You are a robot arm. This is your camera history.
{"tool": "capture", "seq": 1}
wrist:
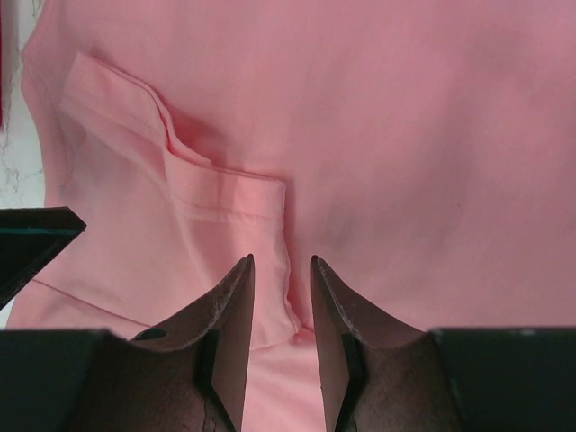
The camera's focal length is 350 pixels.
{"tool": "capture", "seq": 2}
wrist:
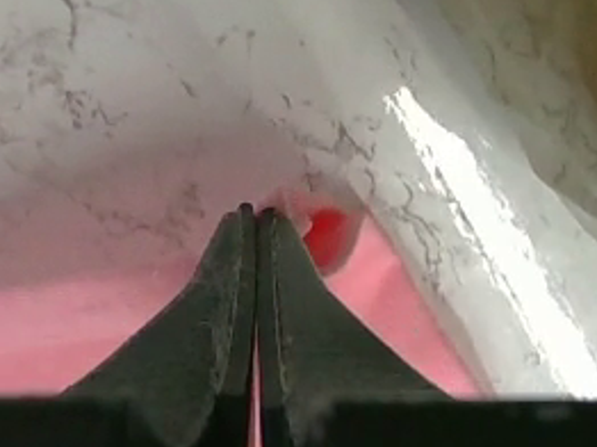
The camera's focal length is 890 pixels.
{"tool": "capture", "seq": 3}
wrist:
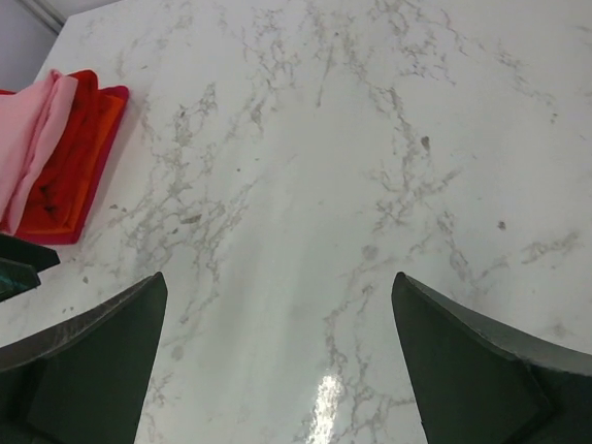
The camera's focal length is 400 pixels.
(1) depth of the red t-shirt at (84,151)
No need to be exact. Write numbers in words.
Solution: Nineteen inches.
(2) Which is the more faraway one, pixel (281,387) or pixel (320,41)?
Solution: Pixel (320,41).
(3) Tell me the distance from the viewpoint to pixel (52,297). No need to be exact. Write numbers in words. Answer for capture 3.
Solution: Eighteen inches.
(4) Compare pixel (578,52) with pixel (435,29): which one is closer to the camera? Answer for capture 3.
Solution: Pixel (578,52).
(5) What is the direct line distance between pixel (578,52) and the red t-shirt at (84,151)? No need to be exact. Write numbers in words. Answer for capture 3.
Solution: Twenty inches.
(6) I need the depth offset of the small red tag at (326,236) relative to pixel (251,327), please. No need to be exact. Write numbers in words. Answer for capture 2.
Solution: Four inches.
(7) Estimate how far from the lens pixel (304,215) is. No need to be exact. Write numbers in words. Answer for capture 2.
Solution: Eight inches.
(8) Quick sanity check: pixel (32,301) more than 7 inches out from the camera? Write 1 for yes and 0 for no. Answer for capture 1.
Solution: 1
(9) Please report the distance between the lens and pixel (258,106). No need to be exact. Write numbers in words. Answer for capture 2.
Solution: Eight inches.
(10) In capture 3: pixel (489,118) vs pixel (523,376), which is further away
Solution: Pixel (489,118).
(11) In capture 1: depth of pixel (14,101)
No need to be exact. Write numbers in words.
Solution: Nine inches.
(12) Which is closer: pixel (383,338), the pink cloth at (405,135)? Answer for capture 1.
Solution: Pixel (383,338).
